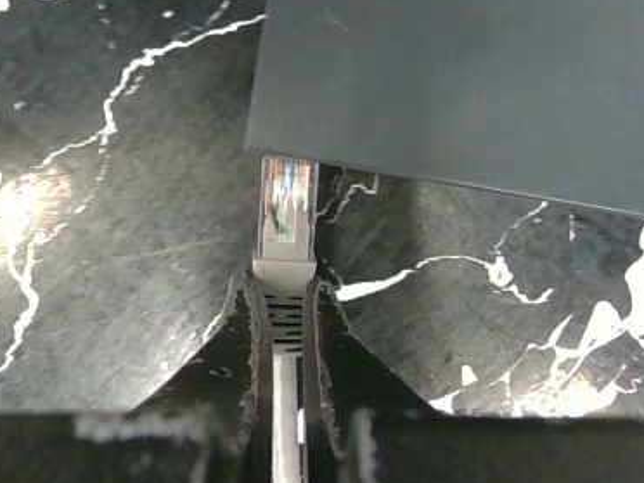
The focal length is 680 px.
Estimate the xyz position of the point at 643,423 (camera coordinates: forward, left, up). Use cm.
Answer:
(3.5, -1.6, -0.9)

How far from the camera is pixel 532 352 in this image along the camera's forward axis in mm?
162

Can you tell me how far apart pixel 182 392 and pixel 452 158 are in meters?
0.070

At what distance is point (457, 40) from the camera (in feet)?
0.414

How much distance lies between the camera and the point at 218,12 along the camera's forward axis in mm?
150

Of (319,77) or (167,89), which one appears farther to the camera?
(167,89)

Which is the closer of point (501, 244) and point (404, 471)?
point (404, 471)

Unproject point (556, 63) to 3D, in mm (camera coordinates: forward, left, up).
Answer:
(127, -44, 34)

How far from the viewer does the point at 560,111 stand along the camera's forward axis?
0.421ft

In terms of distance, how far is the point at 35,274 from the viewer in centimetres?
15.9

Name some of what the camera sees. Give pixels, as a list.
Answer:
- clear plastic plug [286, 210]

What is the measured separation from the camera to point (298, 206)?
140 mm

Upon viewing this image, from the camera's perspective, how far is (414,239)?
0.157 m

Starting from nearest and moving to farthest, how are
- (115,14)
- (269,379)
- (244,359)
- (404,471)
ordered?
(404,471)
(244,359)
(269,379)
(115,14)

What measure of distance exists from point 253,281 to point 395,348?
4.1 centimetres

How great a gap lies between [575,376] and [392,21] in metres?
0.094

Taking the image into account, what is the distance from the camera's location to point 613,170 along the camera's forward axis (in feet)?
0.426

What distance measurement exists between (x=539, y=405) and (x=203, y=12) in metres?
0.120
